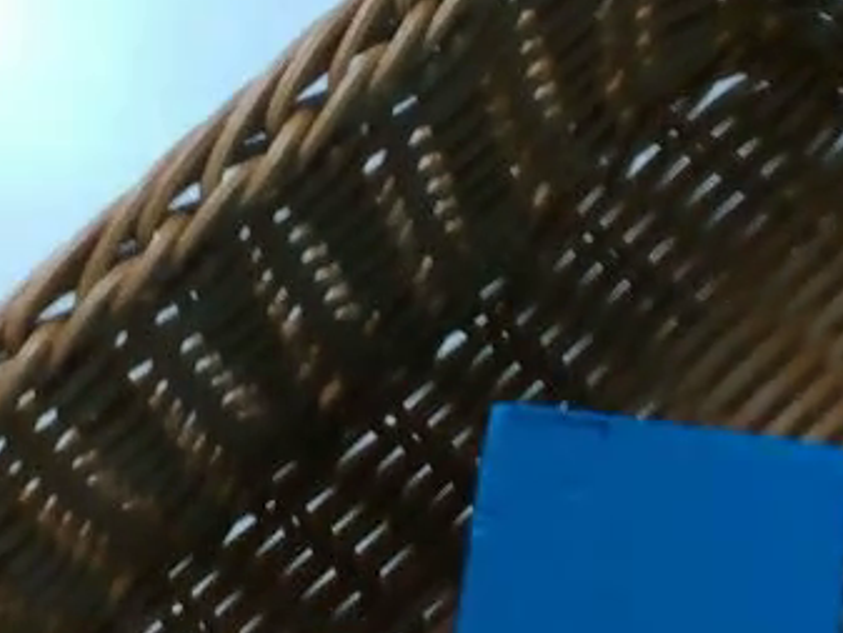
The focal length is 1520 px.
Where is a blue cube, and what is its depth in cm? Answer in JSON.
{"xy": [651, 631], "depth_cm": 18.0}
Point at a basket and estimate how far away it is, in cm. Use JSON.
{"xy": [774, 111], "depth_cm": 33.0}
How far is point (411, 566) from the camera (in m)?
0.299
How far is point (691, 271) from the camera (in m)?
0.319
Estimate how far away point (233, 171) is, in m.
0.224
